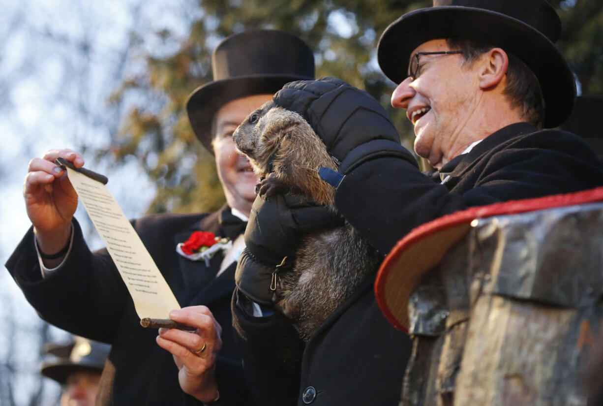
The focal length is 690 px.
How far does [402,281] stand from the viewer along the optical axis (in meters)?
1.58

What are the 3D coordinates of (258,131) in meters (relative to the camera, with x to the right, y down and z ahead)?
(-0.16, -0.27, 2.59)

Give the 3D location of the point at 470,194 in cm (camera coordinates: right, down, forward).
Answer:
(49, -2, 202)

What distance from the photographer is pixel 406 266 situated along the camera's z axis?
5.01ft

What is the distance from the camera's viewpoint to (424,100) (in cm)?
283

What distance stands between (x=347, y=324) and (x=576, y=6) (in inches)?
167

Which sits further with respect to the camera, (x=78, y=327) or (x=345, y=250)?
(x=78, y=327)

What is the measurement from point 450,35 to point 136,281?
1.59 metres

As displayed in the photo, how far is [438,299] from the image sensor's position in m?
1.50

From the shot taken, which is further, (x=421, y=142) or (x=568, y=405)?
(x=421, y=142)

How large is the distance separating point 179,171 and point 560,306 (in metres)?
8.82

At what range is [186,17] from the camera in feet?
46.6

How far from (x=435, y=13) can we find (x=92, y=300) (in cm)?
213

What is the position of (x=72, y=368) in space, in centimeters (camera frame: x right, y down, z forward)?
(-190, 137, 573)

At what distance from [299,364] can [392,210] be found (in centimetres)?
95

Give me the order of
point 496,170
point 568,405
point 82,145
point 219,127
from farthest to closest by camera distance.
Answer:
1. point 82,145
2. point 219,127
3. point 496,170
4. point 568,405

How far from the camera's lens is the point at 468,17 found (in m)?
2.76

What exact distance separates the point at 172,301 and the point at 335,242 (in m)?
0.71

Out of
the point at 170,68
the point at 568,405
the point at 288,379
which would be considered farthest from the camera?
the point at 170,68

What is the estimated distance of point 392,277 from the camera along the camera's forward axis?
5.17 feet

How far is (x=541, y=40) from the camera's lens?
2.73 meters

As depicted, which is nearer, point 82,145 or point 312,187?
point 312,187

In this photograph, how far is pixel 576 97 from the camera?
319 cm
